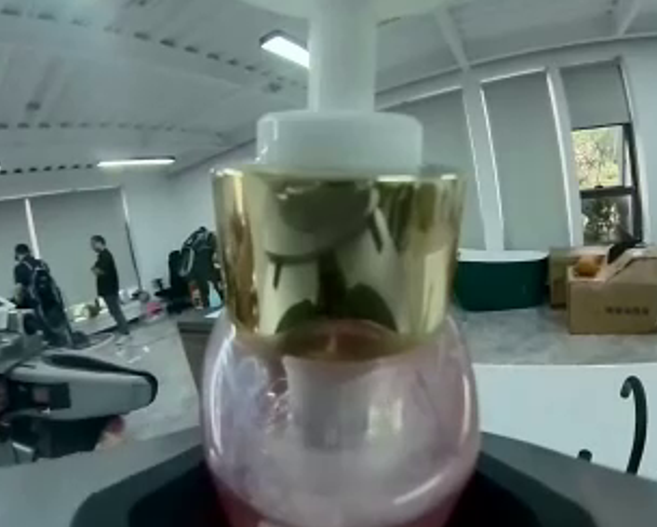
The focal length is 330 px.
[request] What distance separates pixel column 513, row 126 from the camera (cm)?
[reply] 346.4 cm.
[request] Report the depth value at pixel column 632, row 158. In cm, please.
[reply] 291.5 cm.
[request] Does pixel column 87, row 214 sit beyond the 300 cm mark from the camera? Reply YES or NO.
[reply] YES.
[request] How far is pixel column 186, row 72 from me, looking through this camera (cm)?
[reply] 238.8 cm.
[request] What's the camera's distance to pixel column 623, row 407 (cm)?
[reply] 93.0 cm.
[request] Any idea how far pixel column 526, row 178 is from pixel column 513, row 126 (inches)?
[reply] 26.1 in.
